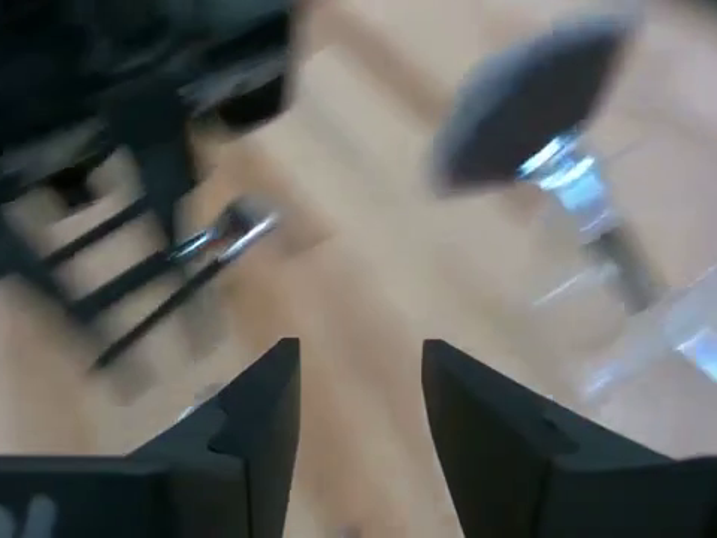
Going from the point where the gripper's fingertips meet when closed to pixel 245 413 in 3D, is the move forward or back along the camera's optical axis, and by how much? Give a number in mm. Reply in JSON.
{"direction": "back", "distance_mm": 40}

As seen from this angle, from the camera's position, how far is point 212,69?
15.1 centimetres

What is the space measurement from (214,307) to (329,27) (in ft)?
0.920

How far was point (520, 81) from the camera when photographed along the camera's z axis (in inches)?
5.92

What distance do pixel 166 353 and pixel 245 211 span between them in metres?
0.105

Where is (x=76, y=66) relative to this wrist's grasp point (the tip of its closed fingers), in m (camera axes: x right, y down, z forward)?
(-0.078, -0.075, 0.017)

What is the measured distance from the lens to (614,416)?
0.220m

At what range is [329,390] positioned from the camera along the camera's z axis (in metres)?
0.241

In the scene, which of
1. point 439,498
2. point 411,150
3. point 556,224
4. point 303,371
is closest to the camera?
point 439,498

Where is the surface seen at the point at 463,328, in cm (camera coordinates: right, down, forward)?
(5.2, 3.0, 25.1)

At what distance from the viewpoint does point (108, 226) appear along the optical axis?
32.4 cm

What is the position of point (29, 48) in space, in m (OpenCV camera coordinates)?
(-0.087, -0.058, 0.121)

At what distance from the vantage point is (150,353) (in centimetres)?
26.5

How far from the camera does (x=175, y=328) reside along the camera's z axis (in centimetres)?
27.2

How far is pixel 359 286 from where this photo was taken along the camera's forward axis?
0.896 feet

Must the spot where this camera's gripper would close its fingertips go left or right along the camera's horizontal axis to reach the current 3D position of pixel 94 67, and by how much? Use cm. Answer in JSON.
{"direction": "left", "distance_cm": 7.4}

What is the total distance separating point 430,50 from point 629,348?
0.264 metres

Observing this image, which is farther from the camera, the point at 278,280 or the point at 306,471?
the point at 278,280

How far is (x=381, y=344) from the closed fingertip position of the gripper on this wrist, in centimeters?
14.4

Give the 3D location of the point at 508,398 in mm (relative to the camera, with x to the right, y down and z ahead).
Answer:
(23, 20, 78)

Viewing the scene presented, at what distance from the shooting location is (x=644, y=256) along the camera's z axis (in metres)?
0.262

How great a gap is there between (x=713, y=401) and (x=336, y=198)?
21.4 centimetres

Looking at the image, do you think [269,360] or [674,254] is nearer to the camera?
[269,360]

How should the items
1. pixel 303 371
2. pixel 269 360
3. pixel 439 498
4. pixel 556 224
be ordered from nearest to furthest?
pixel 269 360 → pixel 439 498 → pixel 303 371 → pixel 556 224

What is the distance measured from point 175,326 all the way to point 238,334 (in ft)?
0.130

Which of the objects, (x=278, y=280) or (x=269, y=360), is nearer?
(x=269, y=360)

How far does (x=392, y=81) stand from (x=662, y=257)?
21.7 cm
